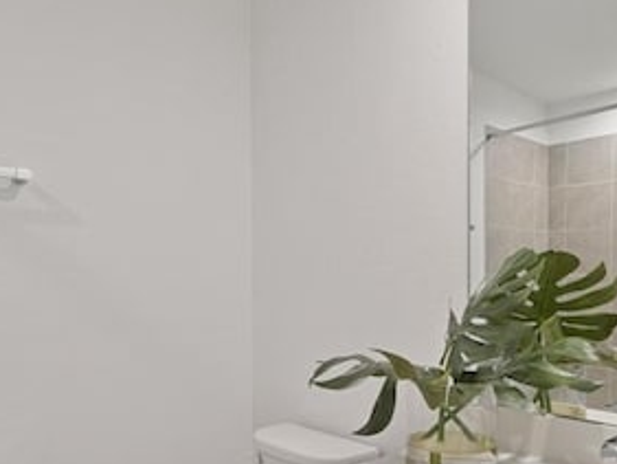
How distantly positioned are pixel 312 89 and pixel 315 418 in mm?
1077

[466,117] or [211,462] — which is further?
[211,462]

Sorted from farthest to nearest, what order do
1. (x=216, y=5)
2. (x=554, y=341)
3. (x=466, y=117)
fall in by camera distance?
(x=216, y=5) > (x=466, y=117) > (x=554, y=341)

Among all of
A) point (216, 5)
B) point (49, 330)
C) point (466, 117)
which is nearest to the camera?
point (466, 117)

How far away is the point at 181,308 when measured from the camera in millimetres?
2055

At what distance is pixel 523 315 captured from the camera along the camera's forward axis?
3.98ft

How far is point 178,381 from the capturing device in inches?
79.7

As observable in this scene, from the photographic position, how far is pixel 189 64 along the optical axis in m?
2.14

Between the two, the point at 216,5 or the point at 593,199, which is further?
the point at 216,5

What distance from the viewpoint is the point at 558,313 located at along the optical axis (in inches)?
48.6

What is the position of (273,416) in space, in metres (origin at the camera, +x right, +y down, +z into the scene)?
(-0.12, 0.67, 2.08)

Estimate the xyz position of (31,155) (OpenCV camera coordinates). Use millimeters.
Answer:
(-799, -215, 1801)

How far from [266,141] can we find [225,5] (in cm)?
52

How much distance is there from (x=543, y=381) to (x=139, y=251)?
4.46 ft

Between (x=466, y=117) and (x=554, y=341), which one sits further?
(x=466, y=117)

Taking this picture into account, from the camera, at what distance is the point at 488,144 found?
4.84ft

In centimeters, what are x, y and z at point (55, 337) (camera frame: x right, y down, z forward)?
(-75, 32, 180)

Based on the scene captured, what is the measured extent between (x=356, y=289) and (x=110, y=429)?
0.90 m

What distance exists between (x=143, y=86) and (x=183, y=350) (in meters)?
0.89

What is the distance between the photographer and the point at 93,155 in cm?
191

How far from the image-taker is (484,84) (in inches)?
58.7

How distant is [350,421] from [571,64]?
1.14m

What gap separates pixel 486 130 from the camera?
1480 mm
